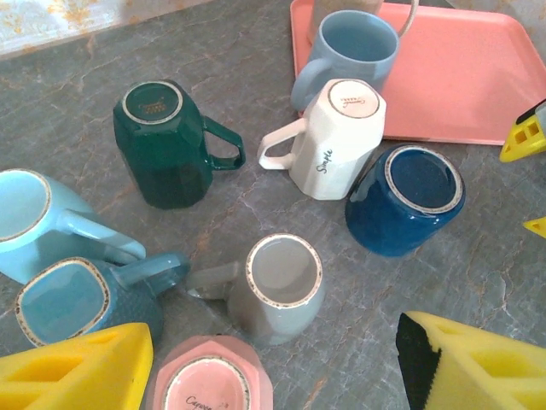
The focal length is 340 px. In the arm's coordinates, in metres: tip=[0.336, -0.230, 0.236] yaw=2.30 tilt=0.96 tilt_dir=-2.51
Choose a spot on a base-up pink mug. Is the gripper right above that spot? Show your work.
Base-up pink mug: pixel (211, 371)
Where the gripper would land: (248, 361)
Offset right in the image ≈ -0.021 m
Offset up in the image ≈ -0.005 m
Image right, in the arm's axes = (cos(yaw), sin(yaw)) = (cos(2.30), sin(2.30)) = (-0.666, 0.746)
Image up, in the arm's axes = (-sin(yaw), cos(yaw)) = (-0.746, -0.666)
Move = offset right × image right + offset up × image up = -0.021 × (-0.666, 0.746) + (-0.005) × (-0.746, -0.666) = (0.018, -0.012) m
Goal = tip + move = (0.336, -0.230) + (0.018, -0.012) = (0.354, -0.242) m
Length of the move = √(0.018² + (-0.012)²) = 0.022 m
Lined up (within 0.02 m)? 0.022 ≥ 0.02, so no
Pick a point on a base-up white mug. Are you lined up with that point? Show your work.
Base-up white mug: pixel (338, 132)
Where the gripper would land: (248, 361)
Offset right in the image ≈ 0.072 m
Offset up in the image ≈ 0.178 m
Image right, in the arm's axes = (cos(yaw), sin(yaw)) = (cos(2.30), sin(2.30)) = (-0.666, 0.746)
Image up, in the arm's axes = (-sin(yaw), cos(yaw)) = (-0.746, -0.666)
Move = offset right × image right + offset up × image up = 0.072 × (-0.666, 0.746) + 0.178 × (-0.746, -0.666) = (-0.181, -0.065) m
Goal = tip + move = (0.336, -0.230) + (-0.181, -0.065) = (0.155, -0.295) m
Length of the move = √((-0.181)² + (-0.065)²) = 0.192 m
Lined up (within 0.02 m)? 0.192 ≥ 0.02, so no
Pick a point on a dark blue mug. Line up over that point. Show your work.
Dark blue mug: pixel (410, 194)
Where the gripper would land: (248, 361)
Offset right in the image ≈ 0.136 m
Offset up in the image ≈ 0.132 m
Image right, in the arm's axes = (cos(yaw), sin(yaw)) = (cos(2.30), sin(2.30)) = (-0.666, 0.746)
Image up, in the arm's axes = (-sin(yaw), cos(yaw)) = (-0.746, -0.666)
Move = offset right × image right + offset up × image up = 0.136 × (-0.666, 0.746) + 0.132 × (-0.746, -0.666) = (-0.189, 0.014) m
Goal = tip + move = (0.336, -0.230) + (-0.189, 0.014) = (0.147, -0.216) m
Length of the move = √((-0.189)² + 0.014²) = 0.190 m
Lined up to begin with (within 0.02 m)? 0.190 ≥ 0.02, so no
